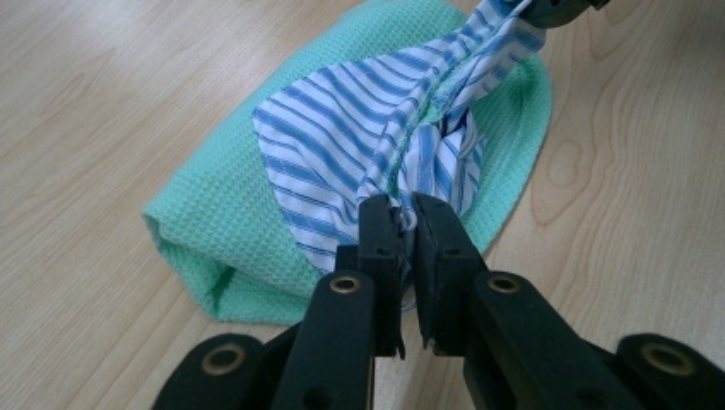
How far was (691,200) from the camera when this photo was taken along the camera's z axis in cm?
14.0

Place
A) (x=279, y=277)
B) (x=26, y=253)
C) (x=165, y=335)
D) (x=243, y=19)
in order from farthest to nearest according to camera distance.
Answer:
(x=243, y=19) > (x=26, y=253) > (x=165, y=335) > (x=279, y=277)

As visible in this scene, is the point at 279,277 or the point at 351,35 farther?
the point at 351,35

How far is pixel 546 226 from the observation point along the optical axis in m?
0.144

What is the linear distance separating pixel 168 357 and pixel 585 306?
0.506 feet

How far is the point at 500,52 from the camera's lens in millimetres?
114

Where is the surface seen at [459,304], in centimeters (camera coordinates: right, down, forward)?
(1.9, 2.0, 7.4)

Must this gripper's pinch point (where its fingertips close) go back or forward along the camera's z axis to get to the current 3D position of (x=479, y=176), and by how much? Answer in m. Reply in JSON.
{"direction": "forward", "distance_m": 0.042}

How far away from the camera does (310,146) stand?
0.121m

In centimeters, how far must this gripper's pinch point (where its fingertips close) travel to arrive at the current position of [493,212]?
5.4

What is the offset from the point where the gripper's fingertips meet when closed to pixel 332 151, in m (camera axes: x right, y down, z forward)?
(-0.020, -0.025, 0.010)

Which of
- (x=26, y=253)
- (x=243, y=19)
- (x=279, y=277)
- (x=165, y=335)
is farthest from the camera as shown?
(x=243, y=19)

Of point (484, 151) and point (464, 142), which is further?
point (484, 151)

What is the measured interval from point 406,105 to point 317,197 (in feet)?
0.152

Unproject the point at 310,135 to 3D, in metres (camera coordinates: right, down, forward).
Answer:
(-0.017, -0.023, 0.123)

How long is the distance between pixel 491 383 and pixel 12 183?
25.2cm

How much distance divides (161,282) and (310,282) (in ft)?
0.260

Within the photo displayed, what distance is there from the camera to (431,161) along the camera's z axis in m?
0.112

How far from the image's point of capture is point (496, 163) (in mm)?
159

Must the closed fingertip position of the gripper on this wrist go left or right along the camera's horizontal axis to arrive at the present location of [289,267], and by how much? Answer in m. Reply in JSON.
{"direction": "left", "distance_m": 0.033}

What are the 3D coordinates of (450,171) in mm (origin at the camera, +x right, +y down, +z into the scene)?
(26, -10, 112)

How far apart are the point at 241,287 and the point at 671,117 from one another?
19.5 cm

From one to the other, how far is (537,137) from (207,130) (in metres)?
0.161

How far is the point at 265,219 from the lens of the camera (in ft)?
0.431

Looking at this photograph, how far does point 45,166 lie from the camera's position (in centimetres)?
20.0

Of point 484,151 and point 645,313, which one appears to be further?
point 484,151

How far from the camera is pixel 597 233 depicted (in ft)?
0.459
